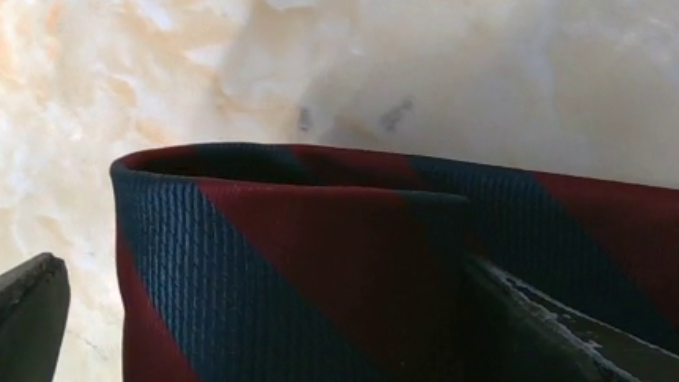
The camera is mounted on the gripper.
Q: What's the straight-line gap from fingertip to the long narrow necktie in cm? No need to be exact. Don't use digits.
A: Four centimetres
